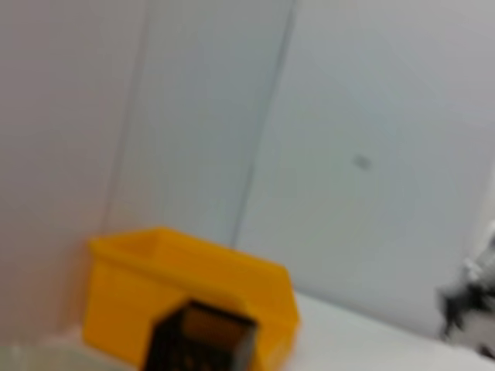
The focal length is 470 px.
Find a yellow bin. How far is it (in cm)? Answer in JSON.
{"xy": [150, 270], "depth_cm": 47.4}
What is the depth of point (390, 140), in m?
0.818
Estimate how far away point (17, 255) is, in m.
0.440
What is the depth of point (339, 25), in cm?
83.8
